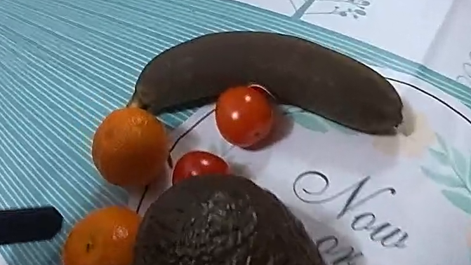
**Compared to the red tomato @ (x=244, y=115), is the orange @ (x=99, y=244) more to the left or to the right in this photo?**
left

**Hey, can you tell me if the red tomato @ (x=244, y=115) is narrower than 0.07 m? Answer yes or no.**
yes

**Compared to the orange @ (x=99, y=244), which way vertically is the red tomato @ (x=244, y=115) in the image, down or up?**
up

